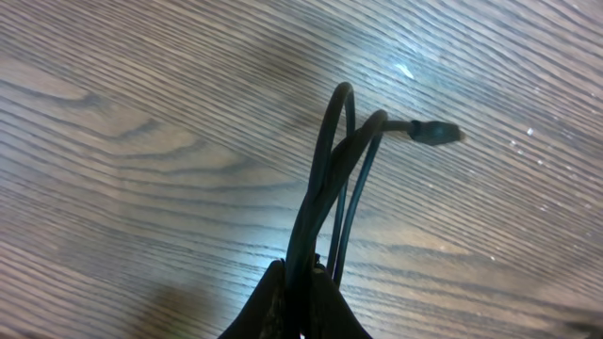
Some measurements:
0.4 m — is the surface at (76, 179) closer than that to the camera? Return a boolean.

true

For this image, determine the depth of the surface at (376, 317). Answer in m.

0.206 m

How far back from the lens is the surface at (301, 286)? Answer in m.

0.081 m

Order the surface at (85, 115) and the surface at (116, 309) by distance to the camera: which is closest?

the surface at (85, 115)

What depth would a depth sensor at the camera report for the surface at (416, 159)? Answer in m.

0.180 m

